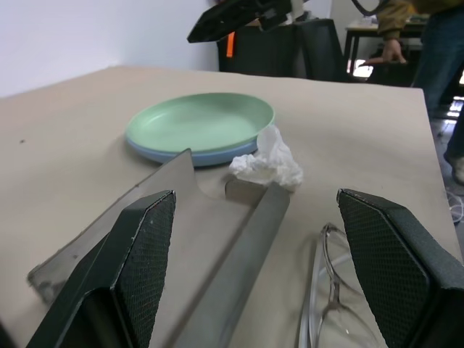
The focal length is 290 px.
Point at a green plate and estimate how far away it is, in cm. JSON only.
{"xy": [206, 122], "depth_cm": 42.9}
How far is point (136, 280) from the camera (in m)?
0.066
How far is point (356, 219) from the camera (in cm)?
9.0
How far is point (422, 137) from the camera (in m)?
0.388
